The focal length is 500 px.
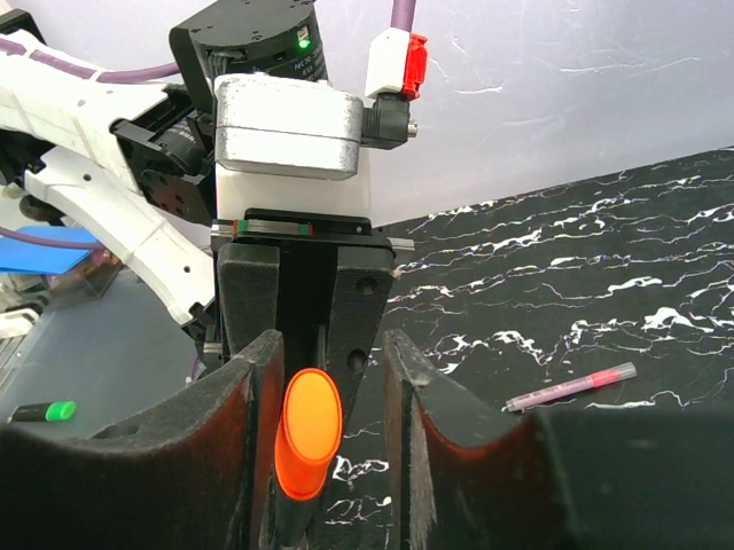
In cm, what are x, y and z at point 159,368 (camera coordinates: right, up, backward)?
(-28.1, -12.7, -66.5)

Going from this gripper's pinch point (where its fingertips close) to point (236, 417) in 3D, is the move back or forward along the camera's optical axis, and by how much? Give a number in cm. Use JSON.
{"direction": "back", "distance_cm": 6.2}

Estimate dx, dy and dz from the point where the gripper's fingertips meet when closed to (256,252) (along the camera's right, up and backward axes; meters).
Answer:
(-0.028, 0.027, -0.027)

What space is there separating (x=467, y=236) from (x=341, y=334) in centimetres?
50.3

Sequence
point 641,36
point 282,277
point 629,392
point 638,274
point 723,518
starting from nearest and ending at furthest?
point 723,518, point 282,277, point 629,392, point 638,274, point 641,36

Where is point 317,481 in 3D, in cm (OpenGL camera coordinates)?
(-1.5, -6.0, -14.3)

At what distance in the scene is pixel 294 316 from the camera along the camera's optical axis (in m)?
0.21

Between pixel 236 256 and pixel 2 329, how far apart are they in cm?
89.8

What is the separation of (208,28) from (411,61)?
10.9cm

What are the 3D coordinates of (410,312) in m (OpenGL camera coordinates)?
(0.051, -0.045, -0.601)

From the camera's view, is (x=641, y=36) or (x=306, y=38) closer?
(x=306, y=38)

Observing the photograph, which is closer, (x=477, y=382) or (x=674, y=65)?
(x=477, y=382)

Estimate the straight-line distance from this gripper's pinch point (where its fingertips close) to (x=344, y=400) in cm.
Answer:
6.0

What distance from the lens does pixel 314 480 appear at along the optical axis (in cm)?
14.1

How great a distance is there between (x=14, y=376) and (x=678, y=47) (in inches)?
40.66

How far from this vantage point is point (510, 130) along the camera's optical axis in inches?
26.96

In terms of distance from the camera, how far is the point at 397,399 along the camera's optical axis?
0.307 feet

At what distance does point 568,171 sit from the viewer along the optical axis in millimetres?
696

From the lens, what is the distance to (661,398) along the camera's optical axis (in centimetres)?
43.5

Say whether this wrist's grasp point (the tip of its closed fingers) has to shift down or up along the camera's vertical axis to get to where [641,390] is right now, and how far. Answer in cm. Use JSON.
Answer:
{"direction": "down", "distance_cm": 8.4}

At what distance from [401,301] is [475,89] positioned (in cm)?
29.3

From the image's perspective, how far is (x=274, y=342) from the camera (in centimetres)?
12.9

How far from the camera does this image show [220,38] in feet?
0.67

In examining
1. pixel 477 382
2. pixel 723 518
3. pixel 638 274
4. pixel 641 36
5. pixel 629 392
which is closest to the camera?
pixel 723 518

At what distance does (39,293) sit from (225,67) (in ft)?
2.82

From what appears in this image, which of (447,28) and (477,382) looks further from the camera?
(447,28)

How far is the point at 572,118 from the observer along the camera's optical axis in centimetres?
66.9
